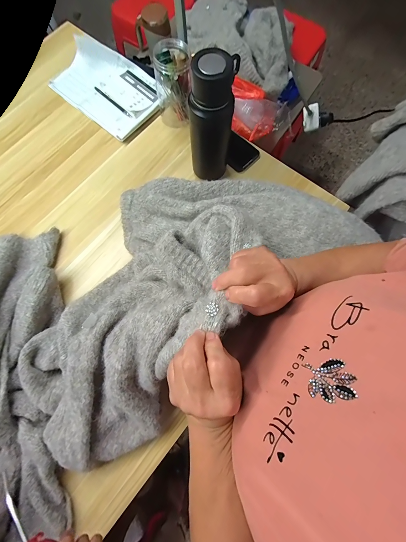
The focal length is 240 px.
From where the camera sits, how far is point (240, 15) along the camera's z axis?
0.722 m

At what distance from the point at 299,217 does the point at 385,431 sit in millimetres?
315

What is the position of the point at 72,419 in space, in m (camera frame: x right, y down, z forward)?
(-0.213, 0.242, 0.388)

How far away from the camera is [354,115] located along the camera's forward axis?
4.650 feet

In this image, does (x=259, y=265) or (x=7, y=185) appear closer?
(x=259, y=265)

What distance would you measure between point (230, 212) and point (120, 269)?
0.282m

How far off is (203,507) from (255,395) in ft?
0.419

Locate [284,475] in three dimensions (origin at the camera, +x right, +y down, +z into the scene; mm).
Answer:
(60, 150, 175)

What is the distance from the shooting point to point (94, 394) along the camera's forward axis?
39.5cm

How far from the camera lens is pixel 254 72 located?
71.7 centimetres

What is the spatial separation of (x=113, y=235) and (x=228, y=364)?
45.5cm

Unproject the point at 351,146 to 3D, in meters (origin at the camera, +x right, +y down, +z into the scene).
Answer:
(0.875, -0.730, 1.396)

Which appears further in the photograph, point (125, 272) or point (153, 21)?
point (153, 21)

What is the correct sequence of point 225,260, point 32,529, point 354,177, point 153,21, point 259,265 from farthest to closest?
point 153,21 > point 354,177 > point 32,529 > point 225,260 > point 259,265

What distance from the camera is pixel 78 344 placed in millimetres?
397

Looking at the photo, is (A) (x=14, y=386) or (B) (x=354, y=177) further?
(B) (x=354, y=177)

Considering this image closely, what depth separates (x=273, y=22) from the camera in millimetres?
732

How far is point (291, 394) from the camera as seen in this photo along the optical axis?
0.686 feet

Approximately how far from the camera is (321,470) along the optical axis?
161 mm

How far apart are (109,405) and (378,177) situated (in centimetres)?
67.7

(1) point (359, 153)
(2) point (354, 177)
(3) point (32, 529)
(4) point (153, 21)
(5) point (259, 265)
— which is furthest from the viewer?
(1) point (359, 153)

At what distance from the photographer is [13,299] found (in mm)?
470

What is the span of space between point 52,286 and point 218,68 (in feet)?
1.623
